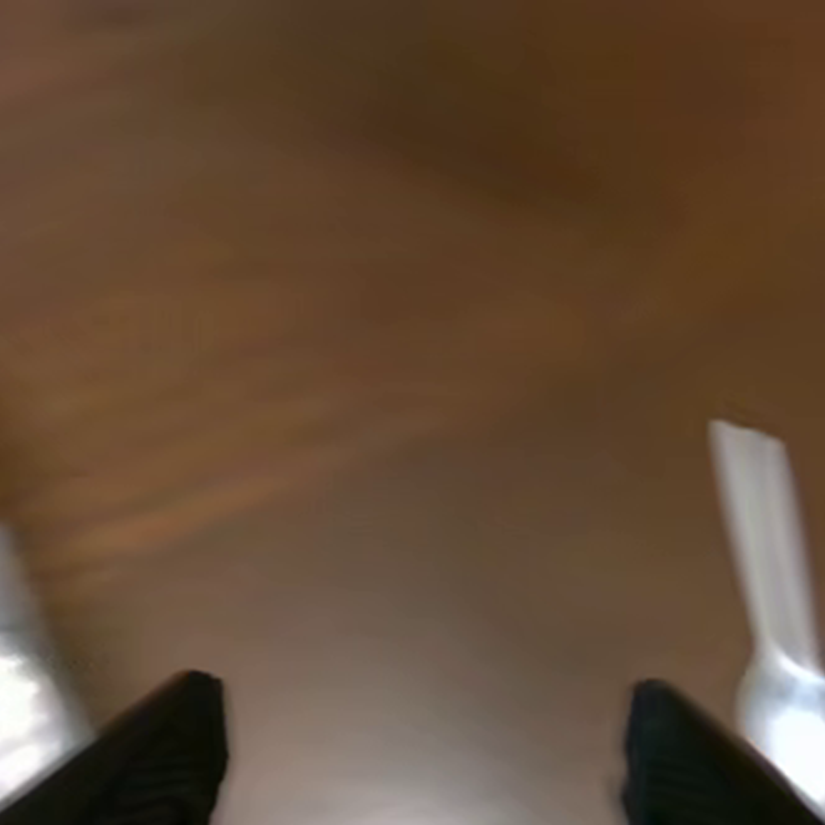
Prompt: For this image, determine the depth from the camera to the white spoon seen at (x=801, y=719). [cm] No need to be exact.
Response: 35 centimeters.

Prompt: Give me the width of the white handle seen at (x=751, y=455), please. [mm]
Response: 31 millimeters.

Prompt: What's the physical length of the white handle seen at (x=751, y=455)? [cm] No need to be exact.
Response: 10 centimeters.

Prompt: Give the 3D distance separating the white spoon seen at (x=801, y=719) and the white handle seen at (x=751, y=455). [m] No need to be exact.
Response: 0.12 meters.

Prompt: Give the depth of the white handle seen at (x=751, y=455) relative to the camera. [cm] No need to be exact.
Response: 36 centimeters.

